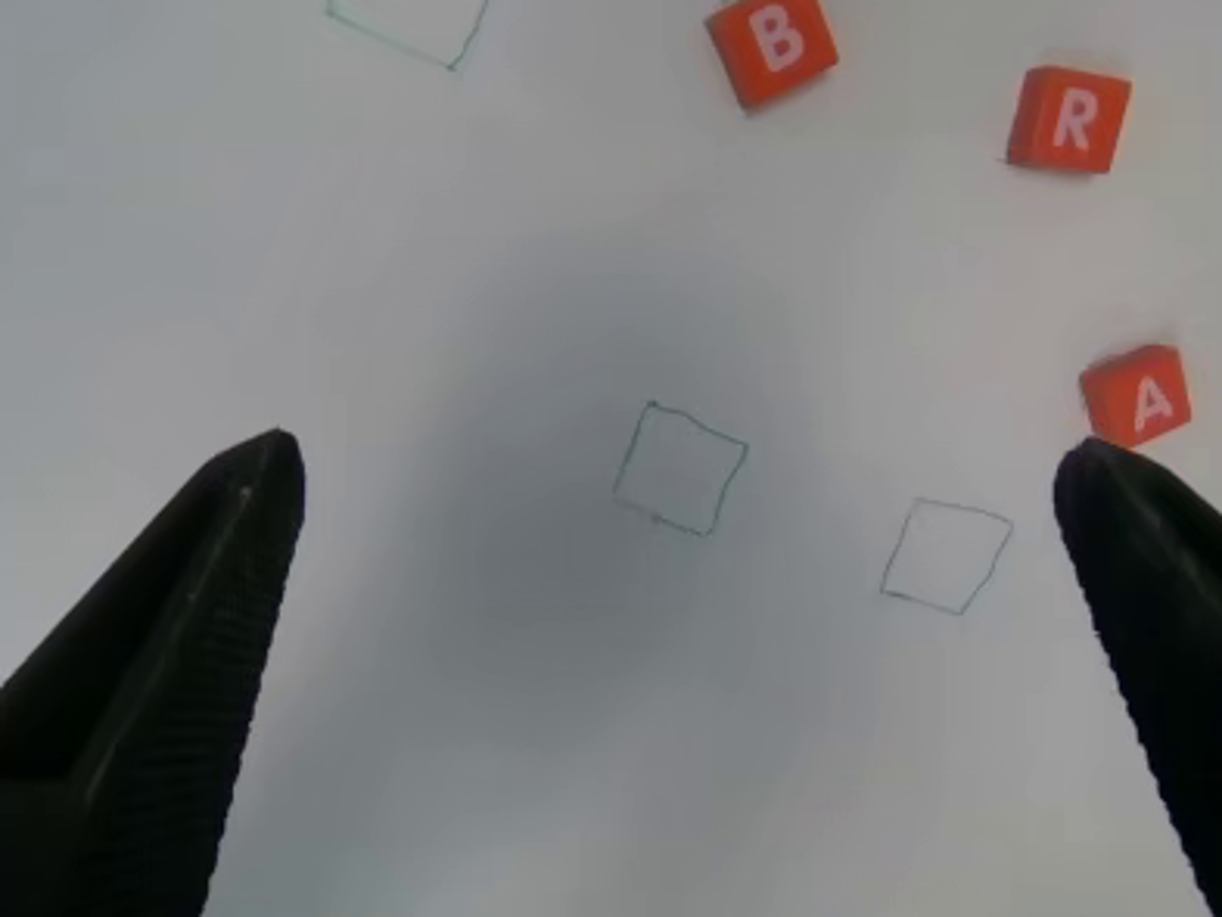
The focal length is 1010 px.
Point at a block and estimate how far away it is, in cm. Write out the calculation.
Location: (769, 29)
Edges: (726, 63), (824, 18)
Span in pixels = sqrt((824 - 726)^2 + (63 - 18)^2) = 108 px
Physical span ≈ 3.2 cm
Distance from the camera = focal length * physical span / span in pixels = 1010 * 3.2 / 108 = 29.9 cm
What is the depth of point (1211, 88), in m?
0.343
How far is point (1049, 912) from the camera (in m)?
0.442
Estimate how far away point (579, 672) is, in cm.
37.2
